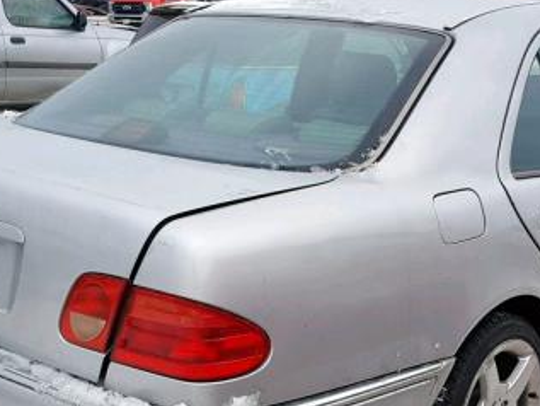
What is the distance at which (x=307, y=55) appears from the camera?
10.3ft

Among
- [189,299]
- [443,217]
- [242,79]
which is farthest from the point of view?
[242,79]

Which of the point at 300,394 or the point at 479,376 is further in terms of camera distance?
the point at 479,376

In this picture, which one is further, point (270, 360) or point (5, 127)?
point (5, 127)

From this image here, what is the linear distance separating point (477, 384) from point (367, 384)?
0.57 m

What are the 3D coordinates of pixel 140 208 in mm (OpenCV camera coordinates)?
(-291, 14, 2267)

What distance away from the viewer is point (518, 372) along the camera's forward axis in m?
2.97

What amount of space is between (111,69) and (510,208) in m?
1.49

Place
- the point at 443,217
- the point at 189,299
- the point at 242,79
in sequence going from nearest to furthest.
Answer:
the point at 189,299 < the point at 443,217 < the point at 242,79

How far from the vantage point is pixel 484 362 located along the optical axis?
278 centimetres

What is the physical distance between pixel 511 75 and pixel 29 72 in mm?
7195

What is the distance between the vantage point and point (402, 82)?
2.85 m

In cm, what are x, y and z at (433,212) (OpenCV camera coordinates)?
(42, 2, 256)

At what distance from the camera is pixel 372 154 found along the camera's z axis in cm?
263

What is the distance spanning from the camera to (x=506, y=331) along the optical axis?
112 inches

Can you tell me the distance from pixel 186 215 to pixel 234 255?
0.49 feet

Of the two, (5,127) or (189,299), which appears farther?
(5,127)

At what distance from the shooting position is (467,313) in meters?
2.64

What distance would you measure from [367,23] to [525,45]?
50cm

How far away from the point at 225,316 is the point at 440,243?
676mm

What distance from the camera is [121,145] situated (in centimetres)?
283

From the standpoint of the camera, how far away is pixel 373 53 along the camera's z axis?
9.85 ft

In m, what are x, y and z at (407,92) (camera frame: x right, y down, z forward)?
(0.39, -0.31, 2.80)
